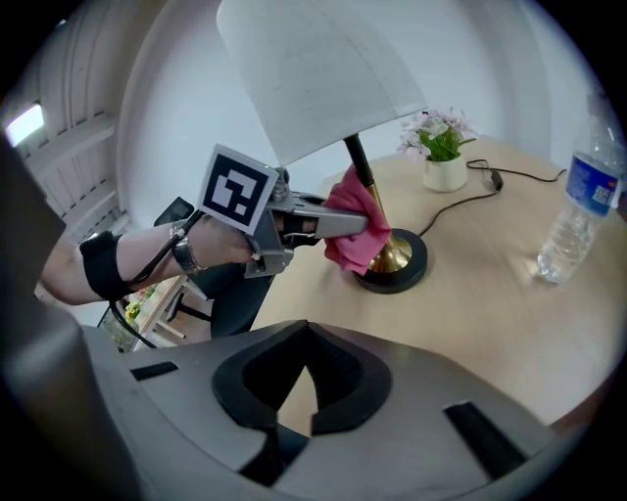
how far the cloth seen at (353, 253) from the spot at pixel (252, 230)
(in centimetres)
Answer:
12.3
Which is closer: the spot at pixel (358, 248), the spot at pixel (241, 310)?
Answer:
spot at pixel (358, 248)
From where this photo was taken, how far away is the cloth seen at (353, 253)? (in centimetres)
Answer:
18.3
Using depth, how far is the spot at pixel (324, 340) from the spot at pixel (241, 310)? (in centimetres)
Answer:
89.4
